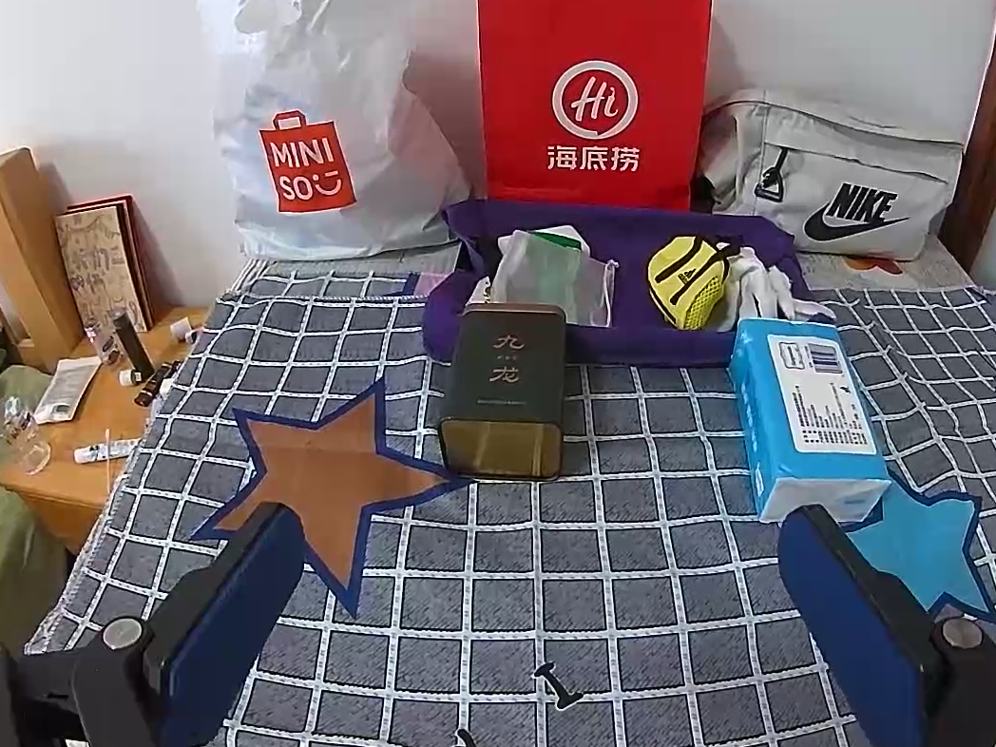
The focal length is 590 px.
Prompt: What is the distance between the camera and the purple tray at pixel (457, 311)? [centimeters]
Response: Looks like 47 centimeters.

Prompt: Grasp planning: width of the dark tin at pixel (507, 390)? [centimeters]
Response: It's about 8 centimeters across.

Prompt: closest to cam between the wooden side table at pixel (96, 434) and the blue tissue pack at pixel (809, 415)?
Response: That would be the blue tissue pack.

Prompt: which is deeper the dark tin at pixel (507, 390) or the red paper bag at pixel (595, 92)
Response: Farther: the red paper bag

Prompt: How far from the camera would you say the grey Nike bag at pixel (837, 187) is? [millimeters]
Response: 580 millimeters or so.

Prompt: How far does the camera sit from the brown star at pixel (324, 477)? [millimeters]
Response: It's about 388 millimeters away.

